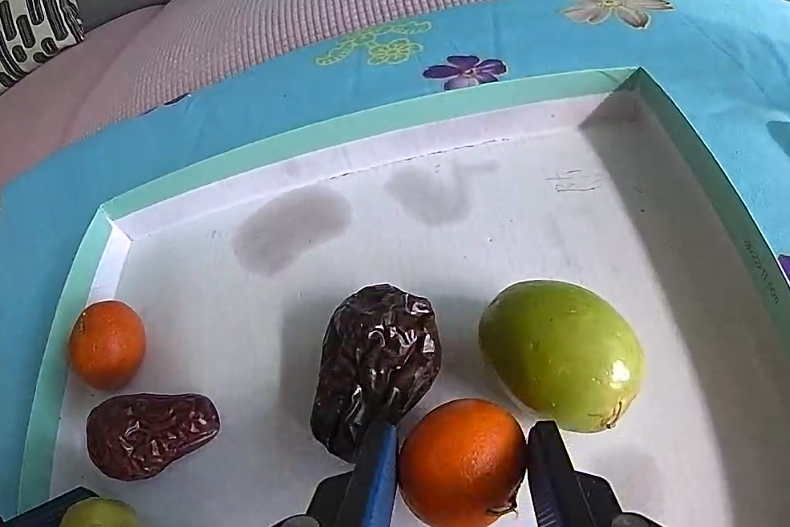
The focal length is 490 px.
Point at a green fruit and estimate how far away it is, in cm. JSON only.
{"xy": [569, 357], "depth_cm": 12.3}
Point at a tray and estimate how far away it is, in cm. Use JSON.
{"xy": [452, 197], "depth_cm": 20.6}
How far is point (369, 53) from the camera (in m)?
0.29
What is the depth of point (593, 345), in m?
0.12
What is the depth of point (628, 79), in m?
0.20
